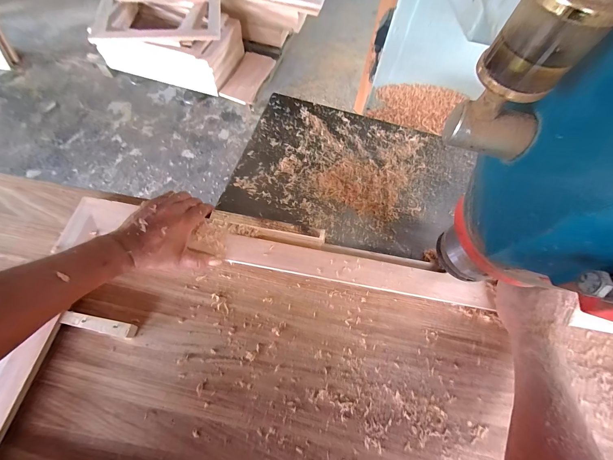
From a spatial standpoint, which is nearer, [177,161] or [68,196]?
[68,196]

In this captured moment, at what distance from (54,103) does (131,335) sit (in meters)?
2.111

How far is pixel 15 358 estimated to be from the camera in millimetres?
329

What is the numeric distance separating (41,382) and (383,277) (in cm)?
49.3

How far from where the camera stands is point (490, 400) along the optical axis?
35.5 cm

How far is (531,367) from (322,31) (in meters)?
2.426

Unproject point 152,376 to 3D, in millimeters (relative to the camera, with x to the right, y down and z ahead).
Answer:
(-208, 198, 349)

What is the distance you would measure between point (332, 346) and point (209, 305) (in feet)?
0.633

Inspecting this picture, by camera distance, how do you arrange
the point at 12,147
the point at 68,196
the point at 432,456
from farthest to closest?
1. the point at 12,147
2. the point at 68,196
3. the point at 432,456

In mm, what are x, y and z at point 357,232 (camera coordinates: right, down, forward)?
(91, 4, 458)

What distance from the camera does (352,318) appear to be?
0.388 metres

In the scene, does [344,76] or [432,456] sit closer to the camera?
[432,456]

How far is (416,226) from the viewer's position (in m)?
0.467

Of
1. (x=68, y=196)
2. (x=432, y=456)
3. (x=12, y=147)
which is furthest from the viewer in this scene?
(x=12, y=147)

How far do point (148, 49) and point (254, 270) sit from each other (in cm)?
170.8

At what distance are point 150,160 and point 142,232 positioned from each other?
56.69 inches

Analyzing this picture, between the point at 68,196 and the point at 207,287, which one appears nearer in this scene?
the point at 207,287

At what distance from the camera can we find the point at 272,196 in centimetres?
47.9

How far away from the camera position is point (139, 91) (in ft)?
5.606

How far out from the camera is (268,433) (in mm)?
331

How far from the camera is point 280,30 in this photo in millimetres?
1689

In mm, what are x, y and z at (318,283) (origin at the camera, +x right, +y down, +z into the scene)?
(18, 84, 406)

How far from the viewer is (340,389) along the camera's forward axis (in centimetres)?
35.3
